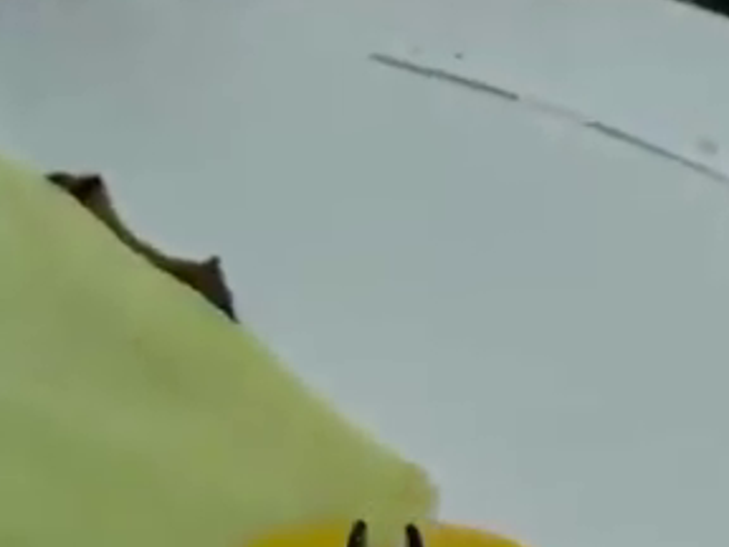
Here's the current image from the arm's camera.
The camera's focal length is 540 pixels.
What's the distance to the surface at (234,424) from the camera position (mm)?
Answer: 154mm
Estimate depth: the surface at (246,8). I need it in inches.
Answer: 21.9in
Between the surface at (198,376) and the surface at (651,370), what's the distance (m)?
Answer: 0.156m
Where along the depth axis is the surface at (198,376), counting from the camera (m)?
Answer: 0.167m
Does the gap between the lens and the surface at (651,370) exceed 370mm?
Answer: No
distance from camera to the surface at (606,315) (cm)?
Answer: 19.0cm
